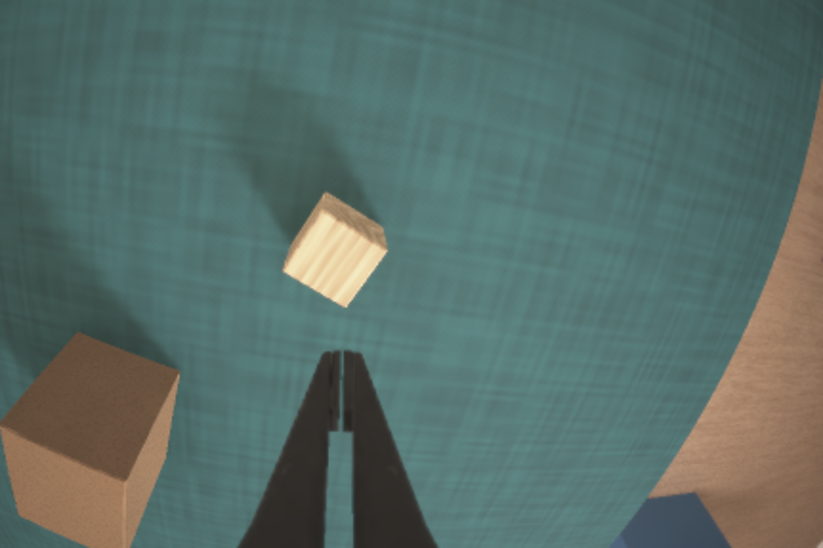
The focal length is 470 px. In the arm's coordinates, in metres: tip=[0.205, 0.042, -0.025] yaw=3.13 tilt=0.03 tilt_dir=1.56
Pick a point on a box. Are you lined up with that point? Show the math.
Box: pixel (90, 443)
Going straight down, the gripper lands at: (343, 294)
Gap right in the image: about -0.098 m
Gap up in the image: about -0.052 m
Image right, in the arm's axes = (cos(yaw), sin(yaw)) = (cos(3.13), sin(3.13)) = (-1.000, 0.012)
Image up, in the arm's axes = (-sin(yaw), cos(yaw)) = (-0.012, -1.000)
Move = gap right * image right + gap up * image up = -0.098 * (-1.000, 0.012) + (-0.052) * (-0.012, -1.000) = (0.099, 0.051) m
Goal = tip + move = (0.205, 0.042) + (0.099, 0.051) = (0.304, 0.093) m
Length of the move = sqrt(0.099^2 + 0.051^2) = 0.111 m
Lined up (within 0.02 m)? 0.111 >= 0.02, so no
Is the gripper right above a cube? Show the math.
Cube: pixel (337, 251)
Going straight down, the gripper lands at: (343, 294)
Gap right in the image: about -0.003 m
Gap up in the image: about 0.017 m
Image right, in the arm's axes = (cos(yaw), sin(yaw)) = (cos(3.13), sin(3.13)) = (-1.000, 0.012)
Image up, in the arm's axes = (-sin(yaw), cos(yaw)) = (-0.012, -1.000)
Move = gap right * image right + gap up * image up = -0.003 * (-1.000, 0.012) + 0.017 * (-0.012, -1.000) = (0.003, -0.017) m
Goal = tip + move = (0.205, 0.042) + (0.003, -0.017) = (0.208, 0.025) m
Length of the move = sqrt(0.003^2 + (-0.017)^2) = 0.017 m
Lined up (within 0.02 m)? 0.017 < 0.02, so yes
